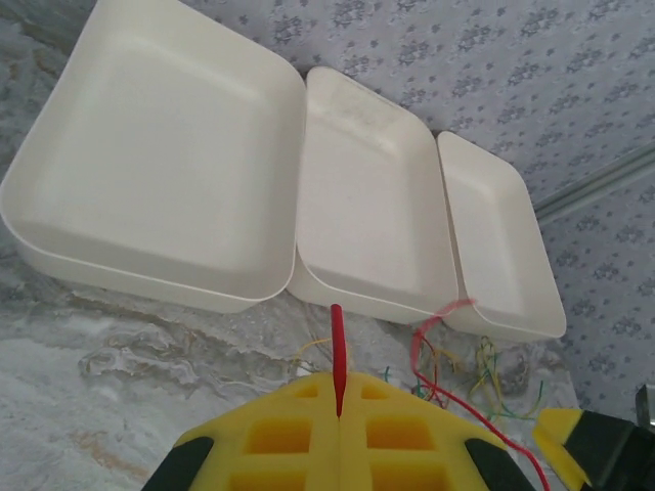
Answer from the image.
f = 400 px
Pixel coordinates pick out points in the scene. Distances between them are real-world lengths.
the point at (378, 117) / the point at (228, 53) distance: 26.8 centimetres.
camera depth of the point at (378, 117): 69.0 centimetres.
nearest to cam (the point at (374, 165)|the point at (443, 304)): The point at (443, 304).
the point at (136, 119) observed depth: 47.6 centimetres.
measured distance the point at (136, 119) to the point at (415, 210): 43.2 centimetres.
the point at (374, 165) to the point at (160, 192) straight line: 36.5 centimetres.
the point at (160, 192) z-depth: 45.4 centimetres.
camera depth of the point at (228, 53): 54.1 centimetres.
